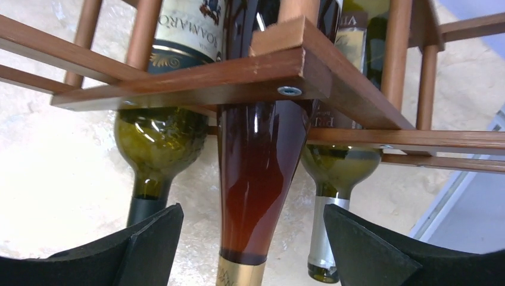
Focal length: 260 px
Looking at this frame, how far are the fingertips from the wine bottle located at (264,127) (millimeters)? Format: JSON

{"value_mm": 47}

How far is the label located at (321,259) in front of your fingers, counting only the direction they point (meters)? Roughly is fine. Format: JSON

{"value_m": 0.01}

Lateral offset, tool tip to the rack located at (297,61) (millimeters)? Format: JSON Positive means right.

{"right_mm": 13}

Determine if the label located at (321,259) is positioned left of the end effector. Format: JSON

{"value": false}

